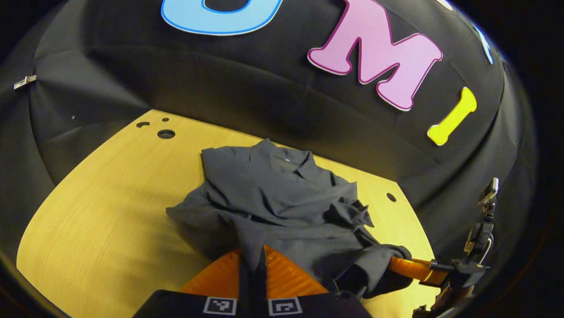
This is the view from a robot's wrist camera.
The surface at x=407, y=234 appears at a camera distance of 47.0 cm.
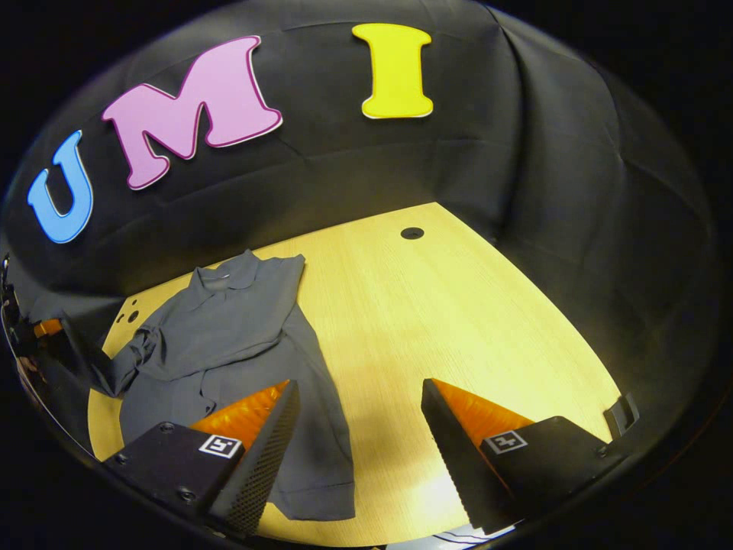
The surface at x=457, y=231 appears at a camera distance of 53.4 cm.
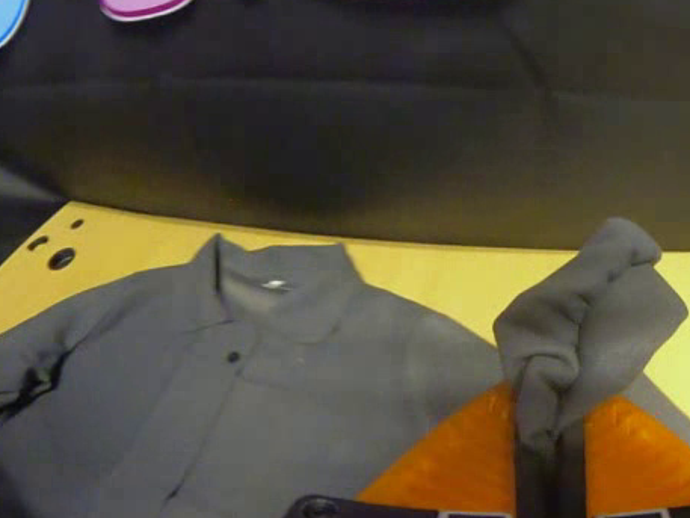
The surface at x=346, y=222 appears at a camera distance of 53.4 cm.
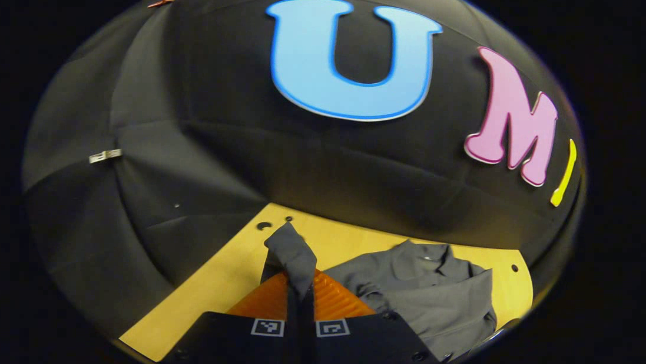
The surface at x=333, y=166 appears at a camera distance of 40.9 cm.
